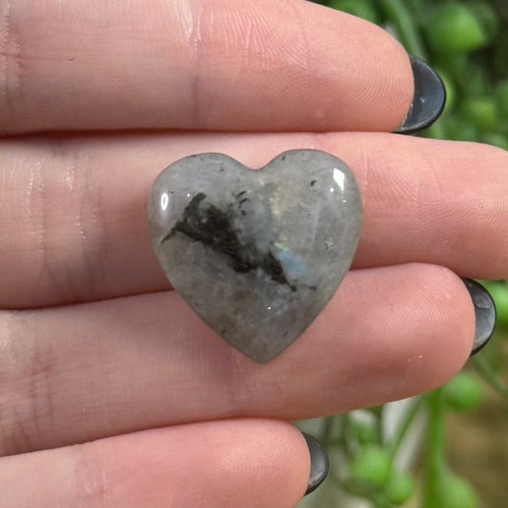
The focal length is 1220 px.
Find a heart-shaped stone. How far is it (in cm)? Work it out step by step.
Position in the image: (257, 242)
Endpoints: (153, 240), (357, 240)
Apparent size = 357 - 153 = 204 px
True size ≈ 2.4 cm
Distance from the camera = focal length · true size / apparent size = 1220 · 2.4 / 204 = 14.4 cm
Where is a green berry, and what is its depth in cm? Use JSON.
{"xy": [455, 29], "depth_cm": 17.1}
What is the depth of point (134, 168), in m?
0.150
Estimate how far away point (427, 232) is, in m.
0.149
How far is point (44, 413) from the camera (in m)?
0.150
